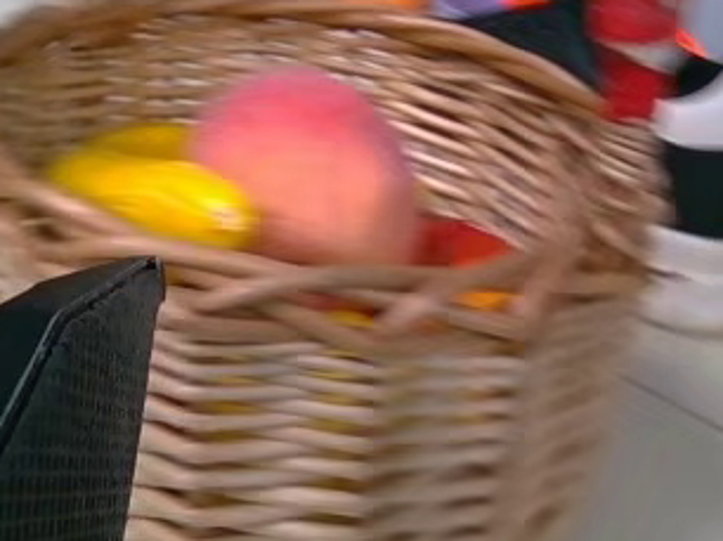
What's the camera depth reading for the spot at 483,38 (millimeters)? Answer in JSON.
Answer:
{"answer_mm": 311}
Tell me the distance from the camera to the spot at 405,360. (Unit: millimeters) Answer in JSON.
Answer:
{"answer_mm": 179}
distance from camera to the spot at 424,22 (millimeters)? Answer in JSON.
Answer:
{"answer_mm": 321}
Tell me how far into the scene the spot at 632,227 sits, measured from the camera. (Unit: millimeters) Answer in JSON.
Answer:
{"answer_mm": 208}
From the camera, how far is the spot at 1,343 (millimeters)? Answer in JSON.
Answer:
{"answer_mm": 72}
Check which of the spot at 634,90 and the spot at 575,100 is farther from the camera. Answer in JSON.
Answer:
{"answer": "spot at 575,100"}
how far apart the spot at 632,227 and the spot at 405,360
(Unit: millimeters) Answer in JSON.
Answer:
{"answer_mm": 65}
